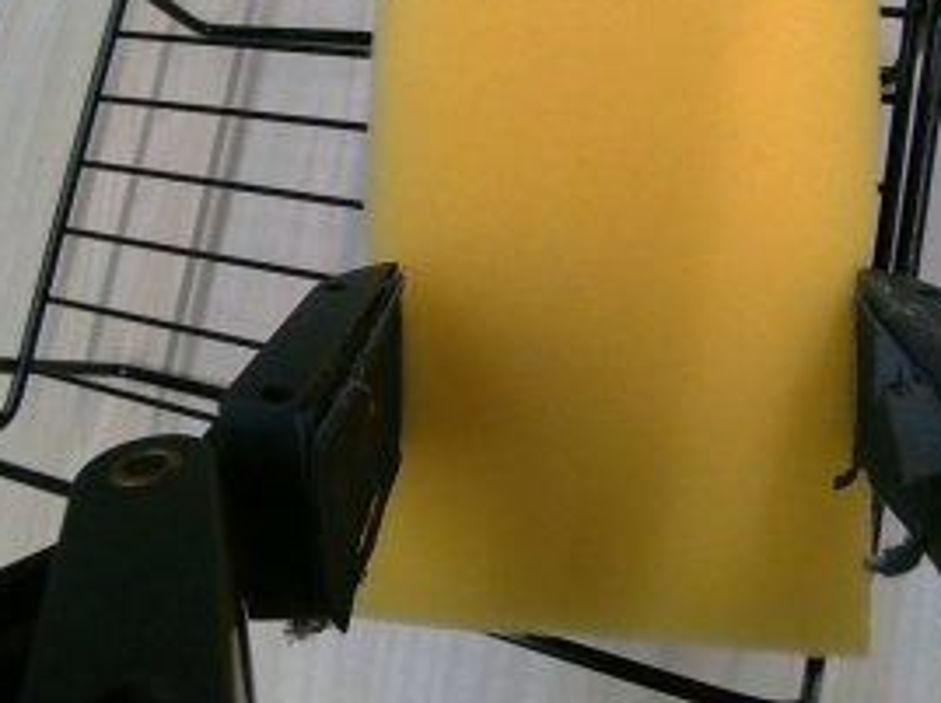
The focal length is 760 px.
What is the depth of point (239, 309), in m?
0.21
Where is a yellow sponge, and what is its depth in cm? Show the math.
Location: (620, 253)
Endpoints: (370, 251), (867, 259)
Size in the image = √((867 − 370)² + (259 − 251)²) = 497 px
Real size ≈ 6.4 cm
Distance from the camera = focal length × real size / size in the image = 760 × 6.4 / 497 = 9.8 cm
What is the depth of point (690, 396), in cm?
9.4
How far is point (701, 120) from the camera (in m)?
0.10
